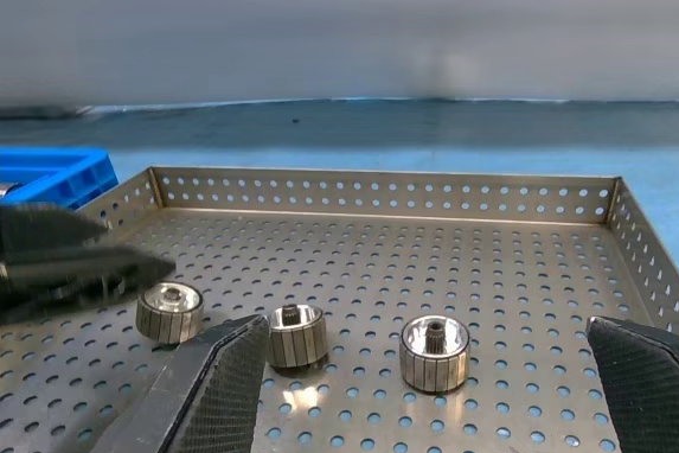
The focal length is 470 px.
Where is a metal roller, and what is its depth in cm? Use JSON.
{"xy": [433, 340], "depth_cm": 22.6}
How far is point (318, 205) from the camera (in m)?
0.408
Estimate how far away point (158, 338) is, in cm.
26.4
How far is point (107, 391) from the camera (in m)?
0.245
